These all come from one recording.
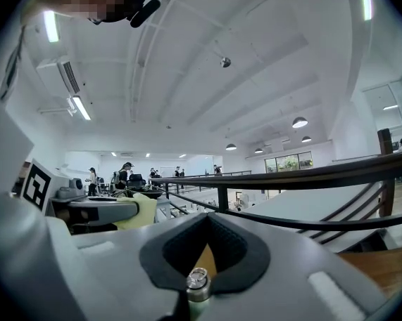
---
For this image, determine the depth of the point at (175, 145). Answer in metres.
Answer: 4.89
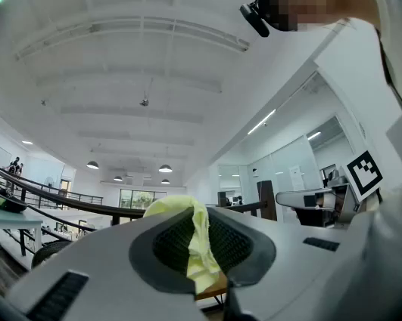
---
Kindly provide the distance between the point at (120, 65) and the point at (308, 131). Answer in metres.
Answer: 4.84
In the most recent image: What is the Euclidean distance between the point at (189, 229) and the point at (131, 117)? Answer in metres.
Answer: 4.36
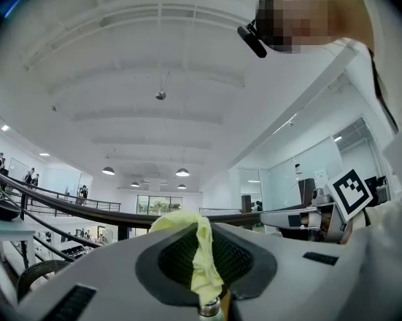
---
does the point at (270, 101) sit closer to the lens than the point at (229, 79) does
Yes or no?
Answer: yes
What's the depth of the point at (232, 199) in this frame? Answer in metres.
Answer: 3.23
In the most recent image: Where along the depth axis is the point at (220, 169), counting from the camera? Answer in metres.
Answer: 3.74
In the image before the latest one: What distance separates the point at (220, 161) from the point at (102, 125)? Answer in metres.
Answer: 4.81
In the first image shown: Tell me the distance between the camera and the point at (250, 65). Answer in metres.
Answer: 2.13
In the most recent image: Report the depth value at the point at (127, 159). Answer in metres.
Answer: 4.89
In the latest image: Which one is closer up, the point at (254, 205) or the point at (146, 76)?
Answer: point at (146, 76)
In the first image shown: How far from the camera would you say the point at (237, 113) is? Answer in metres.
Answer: 4.30
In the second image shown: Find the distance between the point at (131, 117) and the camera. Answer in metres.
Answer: 3.42
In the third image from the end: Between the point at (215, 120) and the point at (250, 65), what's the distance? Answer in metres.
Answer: 2.84
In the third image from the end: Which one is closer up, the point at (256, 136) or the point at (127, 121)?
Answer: point at (127, 121)
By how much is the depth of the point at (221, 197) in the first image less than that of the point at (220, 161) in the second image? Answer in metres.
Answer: 3.70
